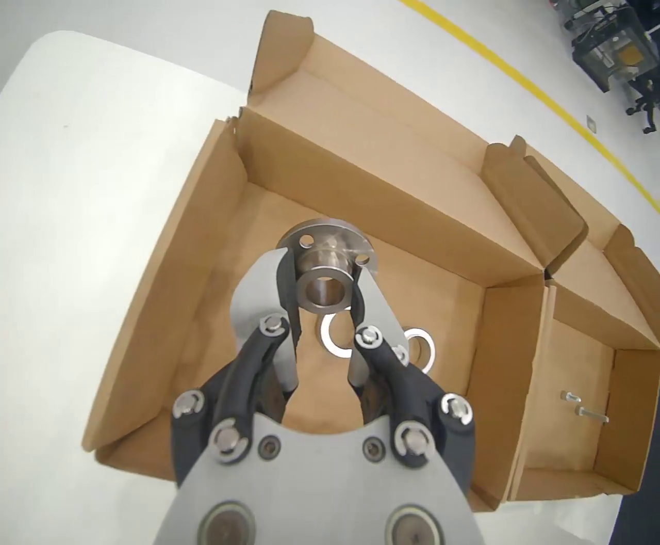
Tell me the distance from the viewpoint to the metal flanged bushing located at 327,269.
117 mm.
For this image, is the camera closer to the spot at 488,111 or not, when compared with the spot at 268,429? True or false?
False.
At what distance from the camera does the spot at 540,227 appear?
255 mm.
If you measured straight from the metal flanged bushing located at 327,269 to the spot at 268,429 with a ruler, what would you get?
72 mm.
